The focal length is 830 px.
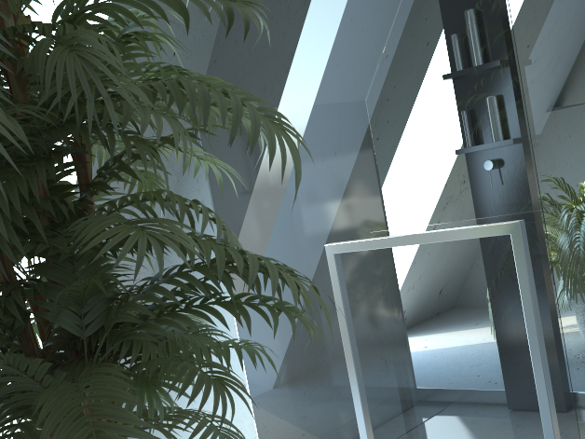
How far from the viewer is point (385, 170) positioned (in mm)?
2409

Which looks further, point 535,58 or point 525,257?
point 535,58

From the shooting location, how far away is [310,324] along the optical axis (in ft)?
4.56

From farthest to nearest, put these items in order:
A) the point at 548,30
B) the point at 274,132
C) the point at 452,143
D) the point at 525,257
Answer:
the point at 548,30
the point at 452,143
the point at 525,257
the point at 274,132

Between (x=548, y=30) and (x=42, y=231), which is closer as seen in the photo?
(x=42, y=231)

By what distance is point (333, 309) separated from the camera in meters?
2.62

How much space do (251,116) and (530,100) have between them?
2152 mm

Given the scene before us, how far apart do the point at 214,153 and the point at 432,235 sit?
0.98 m

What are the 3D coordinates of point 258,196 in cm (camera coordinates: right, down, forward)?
(-11, -8, 276)

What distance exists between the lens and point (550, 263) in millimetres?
2110

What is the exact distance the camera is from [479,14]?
214 cm

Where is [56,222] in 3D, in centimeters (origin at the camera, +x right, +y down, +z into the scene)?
(-41, 1, 144)

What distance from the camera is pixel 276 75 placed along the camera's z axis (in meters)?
2.63

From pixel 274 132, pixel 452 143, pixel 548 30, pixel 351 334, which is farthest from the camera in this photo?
pixel 548 30

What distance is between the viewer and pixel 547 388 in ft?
6.65

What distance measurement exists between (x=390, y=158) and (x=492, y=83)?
38cm

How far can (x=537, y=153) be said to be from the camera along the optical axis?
3.15m

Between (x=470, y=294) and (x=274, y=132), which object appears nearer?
(x=274, y=132)

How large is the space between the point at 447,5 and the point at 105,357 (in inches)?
53.1

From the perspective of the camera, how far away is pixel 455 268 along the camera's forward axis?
2299mm

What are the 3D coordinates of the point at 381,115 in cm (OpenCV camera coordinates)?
(26, -30, 239)

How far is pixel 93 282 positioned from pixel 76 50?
41 centimetres

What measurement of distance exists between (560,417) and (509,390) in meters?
0.15
